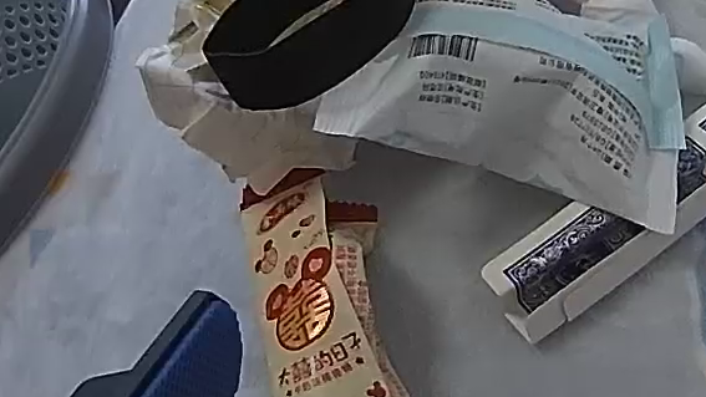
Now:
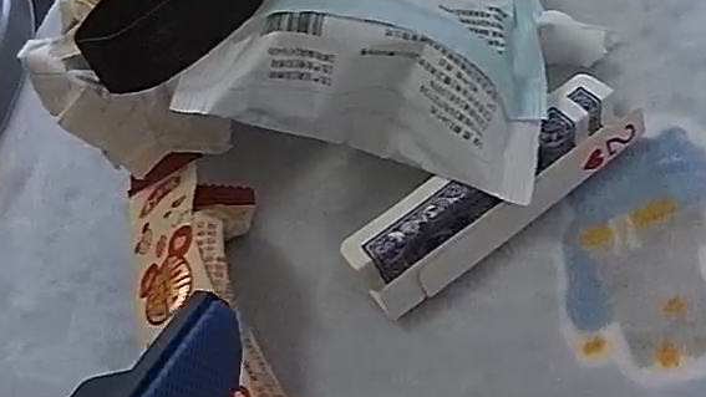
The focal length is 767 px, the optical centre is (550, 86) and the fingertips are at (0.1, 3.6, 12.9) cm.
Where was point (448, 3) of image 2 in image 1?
[591, 29]
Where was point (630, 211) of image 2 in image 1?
out of view
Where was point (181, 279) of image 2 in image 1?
[320, 304]
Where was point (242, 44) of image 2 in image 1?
[388, 65]
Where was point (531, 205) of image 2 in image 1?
[671, 234]
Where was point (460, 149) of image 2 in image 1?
[608, 179]
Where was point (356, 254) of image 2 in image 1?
[498, 279]
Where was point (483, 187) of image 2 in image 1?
[627, 215]
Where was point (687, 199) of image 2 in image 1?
out of view
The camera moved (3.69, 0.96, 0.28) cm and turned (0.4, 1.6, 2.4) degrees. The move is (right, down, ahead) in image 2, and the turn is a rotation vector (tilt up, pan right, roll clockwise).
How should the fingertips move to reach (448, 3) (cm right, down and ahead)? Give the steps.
Match in image 1: (591, 29)
Lens distortion: small
Without the rotation = (591, 29) rotated by (-0.4, -1.6, -2.4) degrees = (567, 33)
Disparity in x = 567 - 448 = 119 px
Pixels from centre = 567 - 550 = 17 px
Depth = (focal length * move right - pixels from centre * move ahead) / disparity = (767 * 3.69 - 17 * 0.28) / 119 = (2830.23 - 4.76) / 119 = 2825.47 / 119 = 23.7 cm
Right of the camera = (x - centre x) * depth / focal length = (448 - 550) * 23.7 / 767 = -3.2 cm
Down from the camera = (y - centre y) * depth / focal length = (3 - 86) * 23.7 / 767 = -2.6 cm
From the fingertips = (right, down, depth) - fingertips = (-3.2, -2.6, 23.7) - (0.1, 3.6, 12.9) = (-3.3, -6.2, 10.8) cm
Would the fingertips close on that exact spot? no
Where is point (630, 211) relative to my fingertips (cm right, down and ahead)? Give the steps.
Match in image 1: out of view, so can't triangulate
Depth ≈ 23.0 cm
Right of the camera = (x - centre x) * depth / focal length = (630 - 550) * 23.0 / 767 = 2.4 cm
Down from the camera = (y - centre y) * depth / focal length = (211 - 86) * 23.0 / 767 = 3.7 cm
From the fingertips = (right, down, depth) - fingertips = (2.4, 3.7, 23.0) - (0.1, 3.6, 12.9) = (2.3, 0.1, 10.1) cm
Would the fingertips close on that exact spot? no
